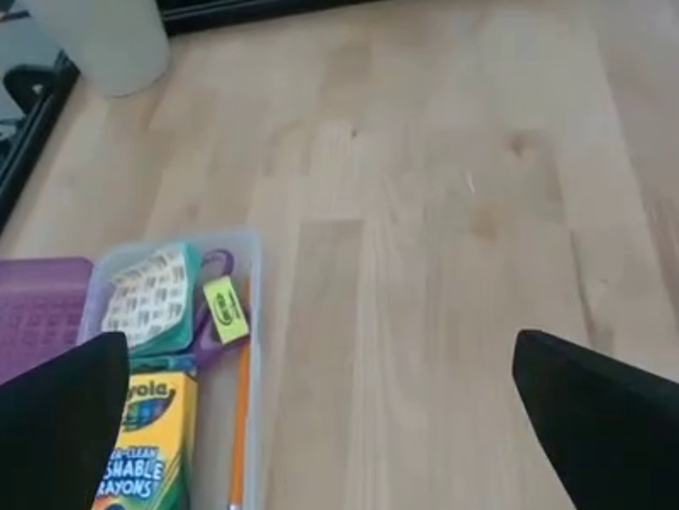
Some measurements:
Depth estimate for the yellow-green crayon box at (136,460), please. No need to be exact. The yellow-green crayon box at (136,460) sits about 31 cm away.
Checking: how far is the small teal-edged packet at (149,297) from my camera right now? No need to be exact. It's 38 cm away.
How much farther off is the spot at (408,51) than the spot at (227,327)? No need to be exact. About 17 cm further away.
Between the orange pencil at (236,444) and the spot at (649,427), which is at greater depth? The orange pencil at (236,444), by depth.
Depth of the spot at (380,487) from the viewer? No need to be exact. Close to 32 cm.
please estimate depth for the spot at (334,82)
No need to be exact. It's roughly 53 cm from the lens.
Could you estimate how far the spot at (547,100) is from the camera? No need to be exact. Its depth is about 46 cm.
Depth reading at the spot at (573,187)? No need to be exact. 41 cm or so.
